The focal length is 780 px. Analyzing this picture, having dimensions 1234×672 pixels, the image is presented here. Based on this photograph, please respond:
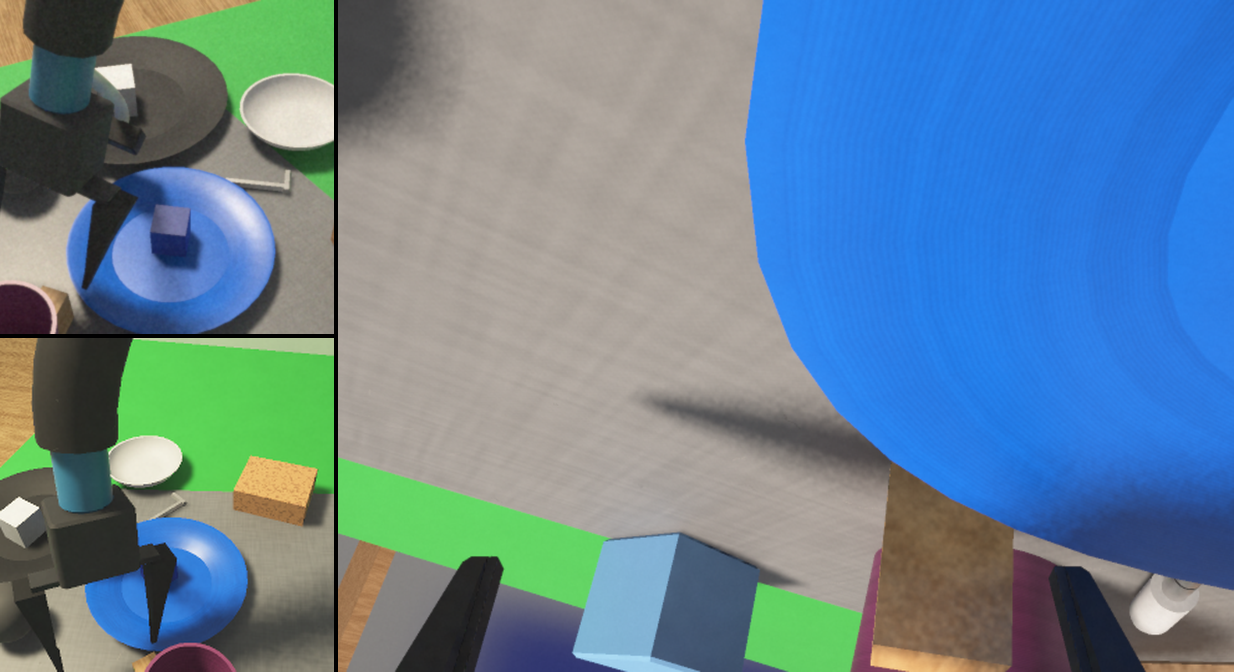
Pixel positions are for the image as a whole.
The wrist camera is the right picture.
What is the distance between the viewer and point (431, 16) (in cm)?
8.3

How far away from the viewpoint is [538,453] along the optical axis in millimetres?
200

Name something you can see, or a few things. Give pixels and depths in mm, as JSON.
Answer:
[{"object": "block", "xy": [942, 584], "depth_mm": 147}, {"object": "plug", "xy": [1162, 604], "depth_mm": 192}]

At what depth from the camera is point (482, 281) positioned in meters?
0.129

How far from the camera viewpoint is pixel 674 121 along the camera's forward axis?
0.295 feet

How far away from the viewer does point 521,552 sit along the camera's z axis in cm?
31.4

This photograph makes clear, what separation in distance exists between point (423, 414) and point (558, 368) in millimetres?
57

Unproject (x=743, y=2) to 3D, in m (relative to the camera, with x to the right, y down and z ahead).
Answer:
(-0.004, -0.032, 0.075)

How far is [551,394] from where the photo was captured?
16.5 centimetres

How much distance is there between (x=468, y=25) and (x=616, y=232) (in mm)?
35

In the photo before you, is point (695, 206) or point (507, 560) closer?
point (695, 206)

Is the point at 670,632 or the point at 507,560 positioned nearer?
the point at 670,632

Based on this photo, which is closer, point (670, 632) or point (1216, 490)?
point (1216, 490)

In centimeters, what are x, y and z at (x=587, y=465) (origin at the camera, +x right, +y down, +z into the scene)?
(-5.1, 3.4, 20.2)

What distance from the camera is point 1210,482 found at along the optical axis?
0.125 metres

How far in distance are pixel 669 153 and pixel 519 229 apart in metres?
0.032

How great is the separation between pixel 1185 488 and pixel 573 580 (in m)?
0.285

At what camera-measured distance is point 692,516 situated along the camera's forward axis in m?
0.226
